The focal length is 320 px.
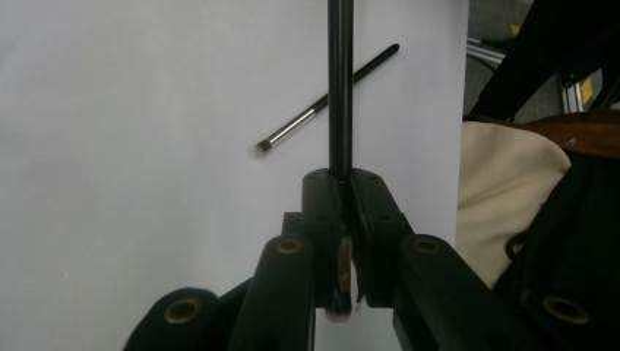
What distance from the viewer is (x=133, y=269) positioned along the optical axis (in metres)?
0.176

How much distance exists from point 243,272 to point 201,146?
0.086 meters

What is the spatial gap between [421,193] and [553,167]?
6.54 inches

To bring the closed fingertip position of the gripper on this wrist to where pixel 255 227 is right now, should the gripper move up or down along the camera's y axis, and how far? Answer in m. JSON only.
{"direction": "down", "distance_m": 0.026}

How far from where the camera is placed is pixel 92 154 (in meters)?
0.195

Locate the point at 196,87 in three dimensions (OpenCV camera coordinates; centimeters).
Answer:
(-8.0, -6.3, 22.5)

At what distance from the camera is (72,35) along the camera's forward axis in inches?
8.78

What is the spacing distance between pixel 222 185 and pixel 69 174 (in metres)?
0.090

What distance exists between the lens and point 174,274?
17.9cm

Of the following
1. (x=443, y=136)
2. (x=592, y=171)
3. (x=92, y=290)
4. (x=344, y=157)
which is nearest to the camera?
(x=344, y=157)

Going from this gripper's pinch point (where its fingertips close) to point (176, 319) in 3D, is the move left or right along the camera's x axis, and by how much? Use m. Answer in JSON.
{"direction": "left", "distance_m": 0.033}

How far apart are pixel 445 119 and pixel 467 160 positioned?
7.4cm

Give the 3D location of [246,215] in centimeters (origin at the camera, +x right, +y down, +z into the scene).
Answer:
(-3.9, 2.5, 19.8)

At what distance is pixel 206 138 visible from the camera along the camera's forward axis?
21.2 cm

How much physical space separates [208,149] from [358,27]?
0.170 meters

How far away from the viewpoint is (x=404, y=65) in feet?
0.873

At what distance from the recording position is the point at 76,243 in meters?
0.176

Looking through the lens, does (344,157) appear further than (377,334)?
No

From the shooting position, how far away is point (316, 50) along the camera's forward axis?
25.6 centimetres

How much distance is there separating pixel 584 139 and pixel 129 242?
378mm

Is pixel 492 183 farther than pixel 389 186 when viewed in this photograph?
Yes

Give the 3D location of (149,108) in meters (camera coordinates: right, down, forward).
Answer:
(-0.108, -0.045, 0.213)

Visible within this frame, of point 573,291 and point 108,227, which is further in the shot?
point 573,291

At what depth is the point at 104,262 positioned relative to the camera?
174mm

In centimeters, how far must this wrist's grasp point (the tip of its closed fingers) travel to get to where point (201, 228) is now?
11.1

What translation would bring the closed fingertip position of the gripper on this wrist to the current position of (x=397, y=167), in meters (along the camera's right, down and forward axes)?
(0.053, -0.012, 0.116)

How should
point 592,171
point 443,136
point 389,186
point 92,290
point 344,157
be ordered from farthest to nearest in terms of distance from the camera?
point 592,171, point 443,136, point 389,186, point 92,290, point 344,157
